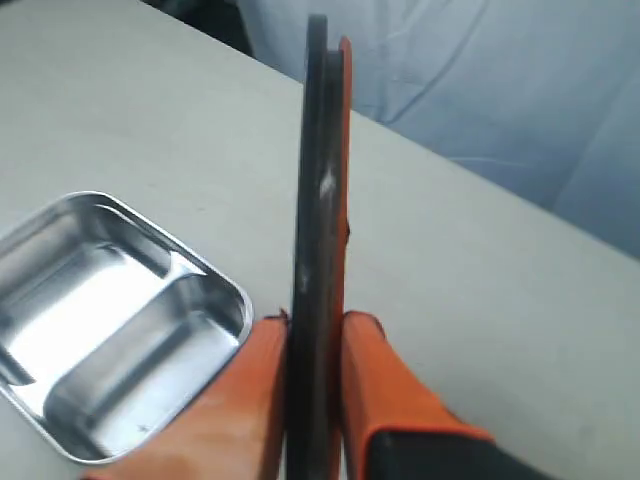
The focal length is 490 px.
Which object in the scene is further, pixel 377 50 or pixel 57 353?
pixel 377 50

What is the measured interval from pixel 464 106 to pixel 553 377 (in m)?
0.307

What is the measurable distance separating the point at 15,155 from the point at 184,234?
249mm

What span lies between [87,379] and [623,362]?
0.407m

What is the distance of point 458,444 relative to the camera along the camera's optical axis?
6.7 centimetres

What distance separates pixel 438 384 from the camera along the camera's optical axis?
38.9 cm

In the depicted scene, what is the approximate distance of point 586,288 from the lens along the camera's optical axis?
1.439ft

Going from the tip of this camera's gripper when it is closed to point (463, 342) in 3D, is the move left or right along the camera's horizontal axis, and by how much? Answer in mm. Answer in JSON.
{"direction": "right", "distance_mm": 121}

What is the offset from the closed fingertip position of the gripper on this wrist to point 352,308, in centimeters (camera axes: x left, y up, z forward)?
(-3.1, -4.7, 31.4)

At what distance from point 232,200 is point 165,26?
0.385m

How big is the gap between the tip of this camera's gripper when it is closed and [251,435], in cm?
5.2

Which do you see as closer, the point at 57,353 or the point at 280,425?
the point at 280,425

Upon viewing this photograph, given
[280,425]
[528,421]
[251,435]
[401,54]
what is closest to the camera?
[251,435]

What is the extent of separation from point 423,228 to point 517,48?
0.645ft

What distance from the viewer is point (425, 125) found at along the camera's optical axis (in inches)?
24.38

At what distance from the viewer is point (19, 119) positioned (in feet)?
2.029

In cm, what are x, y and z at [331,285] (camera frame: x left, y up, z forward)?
(-0.3, -1.4, 10.6)

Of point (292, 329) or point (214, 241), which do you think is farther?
point (214, 241)

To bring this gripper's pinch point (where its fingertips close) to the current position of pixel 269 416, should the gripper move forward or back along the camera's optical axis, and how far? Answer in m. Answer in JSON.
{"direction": "back", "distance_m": 0.042}

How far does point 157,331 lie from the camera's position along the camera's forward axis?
390 mm

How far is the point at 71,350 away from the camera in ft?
1.354

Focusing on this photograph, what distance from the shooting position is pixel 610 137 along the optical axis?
0.478m

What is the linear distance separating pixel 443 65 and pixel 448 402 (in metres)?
0.355

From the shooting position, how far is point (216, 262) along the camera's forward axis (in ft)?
1.536

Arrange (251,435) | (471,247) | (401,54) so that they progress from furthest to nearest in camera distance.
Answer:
(401,54), (471,247), (251,435)

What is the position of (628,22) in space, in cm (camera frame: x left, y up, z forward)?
(-25.4, 16.1, 40.6)

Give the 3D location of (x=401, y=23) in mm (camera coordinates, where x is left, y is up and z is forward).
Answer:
(-92, 217, 550)
